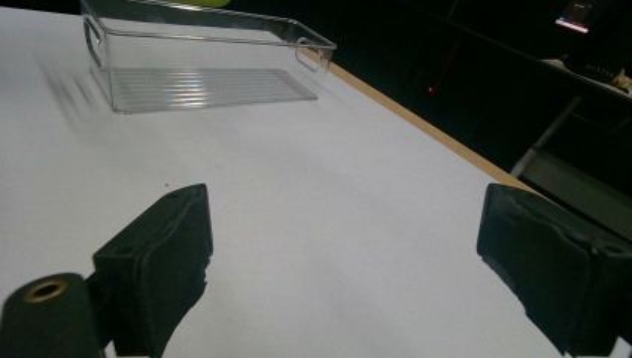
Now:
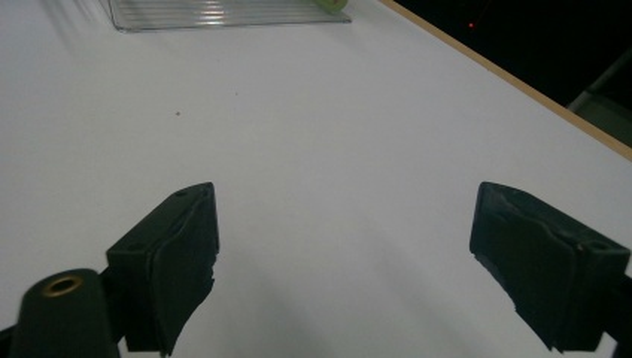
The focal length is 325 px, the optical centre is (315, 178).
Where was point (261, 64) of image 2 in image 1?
[238, 140]
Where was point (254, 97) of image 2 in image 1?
[232, 169]
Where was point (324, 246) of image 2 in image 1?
[289, 297]
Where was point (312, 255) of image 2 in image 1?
[279, 305]
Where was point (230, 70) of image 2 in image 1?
[212, 146]
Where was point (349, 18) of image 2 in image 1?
[315, 96]
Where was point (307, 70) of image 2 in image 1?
[278, 144]
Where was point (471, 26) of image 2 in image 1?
[430, 90]
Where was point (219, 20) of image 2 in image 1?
[203, 101]
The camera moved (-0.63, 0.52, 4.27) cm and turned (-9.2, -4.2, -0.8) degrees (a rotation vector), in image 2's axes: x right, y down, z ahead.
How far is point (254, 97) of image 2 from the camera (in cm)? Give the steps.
Match in image 1: (232, 169)
Lens distortion: small
Without the rotation = (232, 169) rotated by (9.2, 4.2, 0.8) degrees = (256, 116)
Parallax in y = 116 - 97 = 19 px
Pixels from centre = 116 - 178 = -62 px
Depth = (focal length * move down - pixels from centre * move ahead) / parallax = (325 * 0.52 - (-62) * 4.27) / 19 = (169 - (-264.74)) / 19 = 433.74 / 19 = 22.8 cm
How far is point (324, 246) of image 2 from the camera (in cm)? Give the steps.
Match in image 1: (289, 297)
Lens distortion: small
Without the rotation = (289, 297) rotated by (9.2, 4.2, 0.8) degrees = (312, 240)
Parallax in x = 312 - 324 = -12 px
Pixels from centre = 312 - 315 = -3 px
Depth = (focal length * move right - pixels from centre * move ahead) / parallax = (325 * (-0.63) - (-3) * 4.27) / (-12) = (-204.75 - (-12.81)) / (-12) = -191.94 / (-12) = 16.0 cm
